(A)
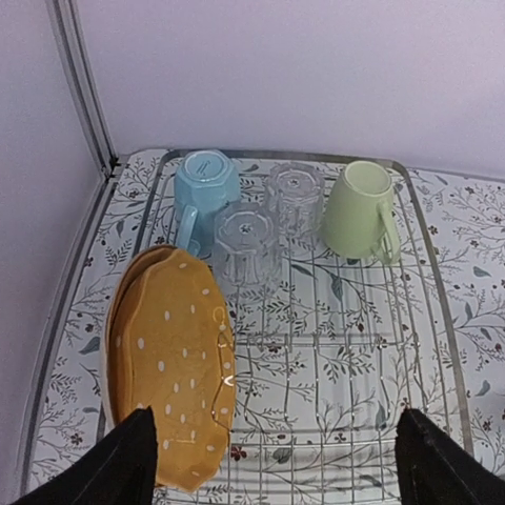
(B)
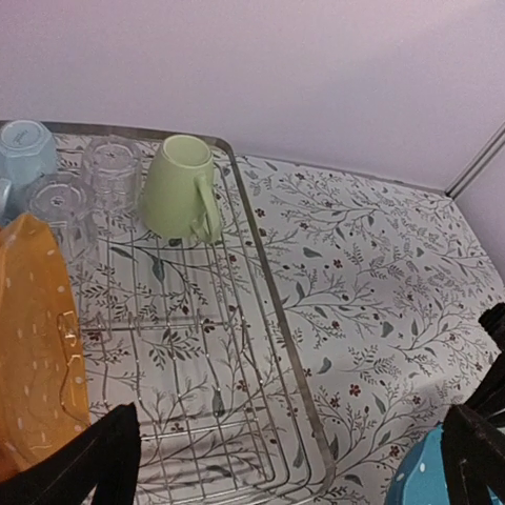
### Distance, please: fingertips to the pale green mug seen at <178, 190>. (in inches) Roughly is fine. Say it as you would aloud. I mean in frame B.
Twelve inches.

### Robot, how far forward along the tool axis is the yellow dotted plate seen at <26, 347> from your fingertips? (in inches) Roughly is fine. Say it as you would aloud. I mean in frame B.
Three inches.

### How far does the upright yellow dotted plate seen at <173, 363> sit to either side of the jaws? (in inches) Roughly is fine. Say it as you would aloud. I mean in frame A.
Left three inches.

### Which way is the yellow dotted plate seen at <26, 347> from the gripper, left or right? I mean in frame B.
Left.

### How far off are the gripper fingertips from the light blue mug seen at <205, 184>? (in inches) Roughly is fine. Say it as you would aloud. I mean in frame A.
Twelve inches.

